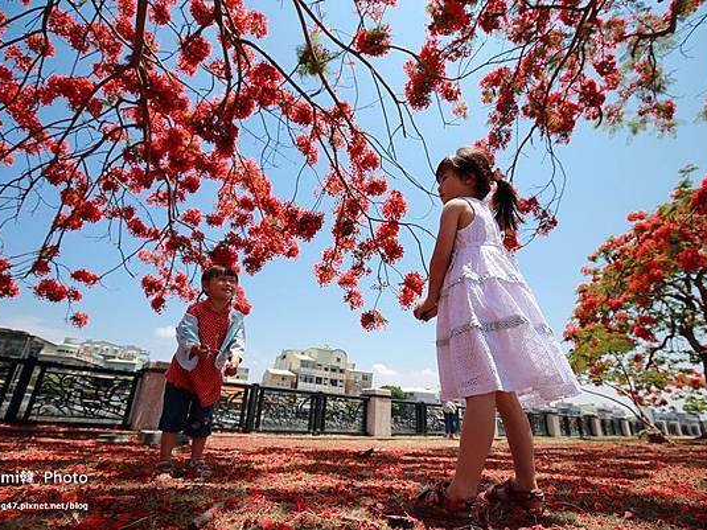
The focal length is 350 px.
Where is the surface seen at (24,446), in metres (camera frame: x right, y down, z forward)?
(-3.58, 1.97, 3.83)

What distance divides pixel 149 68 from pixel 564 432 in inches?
839

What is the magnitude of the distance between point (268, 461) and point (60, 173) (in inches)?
242

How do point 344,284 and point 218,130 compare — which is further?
point 344,284

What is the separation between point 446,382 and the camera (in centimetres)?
178

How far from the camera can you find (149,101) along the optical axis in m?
4.88

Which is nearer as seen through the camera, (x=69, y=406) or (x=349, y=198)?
(x=349, y=198)

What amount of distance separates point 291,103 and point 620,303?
13244 mm

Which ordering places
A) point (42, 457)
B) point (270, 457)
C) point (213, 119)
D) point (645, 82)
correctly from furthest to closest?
point (645, 82) > point (213, 119) > point (270, 457) > point (42, 457)

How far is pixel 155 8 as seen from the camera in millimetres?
5058

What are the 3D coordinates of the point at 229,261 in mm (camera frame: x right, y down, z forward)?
(-2297, -71, 6491)

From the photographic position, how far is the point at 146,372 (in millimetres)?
6547

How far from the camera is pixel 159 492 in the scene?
1.82 metres

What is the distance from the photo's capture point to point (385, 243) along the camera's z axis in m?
5.42

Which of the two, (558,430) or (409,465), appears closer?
(409,465)

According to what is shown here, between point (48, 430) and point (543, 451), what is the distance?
838 cm

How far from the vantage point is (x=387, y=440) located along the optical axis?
8.56 meters

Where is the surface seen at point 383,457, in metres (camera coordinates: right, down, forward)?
(0.36, 2.29, 4.15)

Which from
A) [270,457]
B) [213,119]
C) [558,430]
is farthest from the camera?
[558,430]

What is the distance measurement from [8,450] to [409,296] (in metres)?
4.83

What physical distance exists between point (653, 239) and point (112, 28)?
13.9 metres

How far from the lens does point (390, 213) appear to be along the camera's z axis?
5657mm

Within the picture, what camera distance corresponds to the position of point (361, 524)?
1.40 m
